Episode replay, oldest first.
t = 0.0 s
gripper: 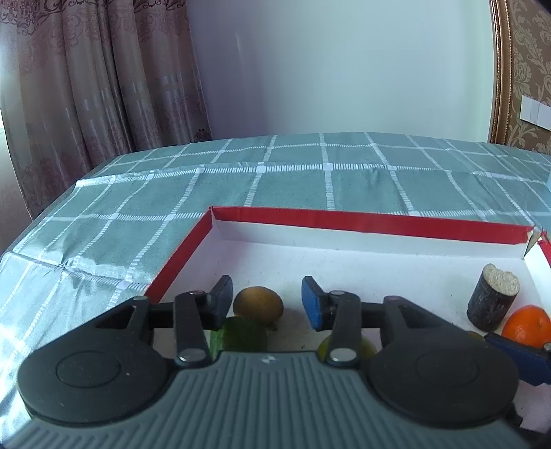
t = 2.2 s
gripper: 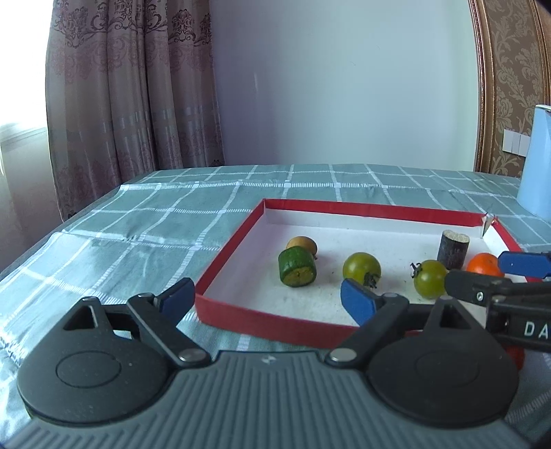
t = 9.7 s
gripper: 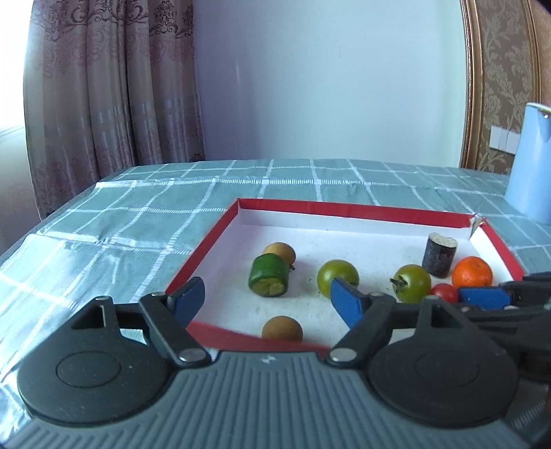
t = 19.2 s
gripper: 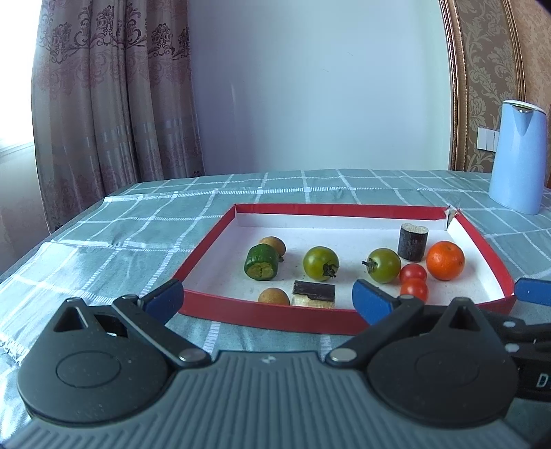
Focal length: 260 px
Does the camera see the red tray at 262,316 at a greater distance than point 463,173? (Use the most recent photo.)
no

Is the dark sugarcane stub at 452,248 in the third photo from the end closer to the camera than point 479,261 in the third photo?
no

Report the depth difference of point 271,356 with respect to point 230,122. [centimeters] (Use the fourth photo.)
about -116.0 centimetres

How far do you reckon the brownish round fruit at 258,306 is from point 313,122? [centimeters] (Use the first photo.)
about 98.8 centimetres

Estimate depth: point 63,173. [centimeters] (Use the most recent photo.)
about 66.5 centimetres

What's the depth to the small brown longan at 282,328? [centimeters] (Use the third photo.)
about 15.5 centimetres

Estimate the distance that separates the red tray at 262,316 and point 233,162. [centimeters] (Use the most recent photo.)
about 118.7 centimetres

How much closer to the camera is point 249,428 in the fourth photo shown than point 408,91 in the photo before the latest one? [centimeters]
80.7 centimetres

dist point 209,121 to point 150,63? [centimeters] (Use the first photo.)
about 42.4 centimetres

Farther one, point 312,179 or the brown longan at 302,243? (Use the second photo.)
point 312,179

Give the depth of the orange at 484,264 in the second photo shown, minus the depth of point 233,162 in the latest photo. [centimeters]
-112.6 centimetres

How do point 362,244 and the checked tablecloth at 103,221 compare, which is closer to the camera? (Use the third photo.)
point 362,244

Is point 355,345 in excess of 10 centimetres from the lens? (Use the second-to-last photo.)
no

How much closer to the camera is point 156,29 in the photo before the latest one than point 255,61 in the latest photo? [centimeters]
22.2 centimetres

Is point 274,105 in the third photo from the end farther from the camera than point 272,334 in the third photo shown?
yes

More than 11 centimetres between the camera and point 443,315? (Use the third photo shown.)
no

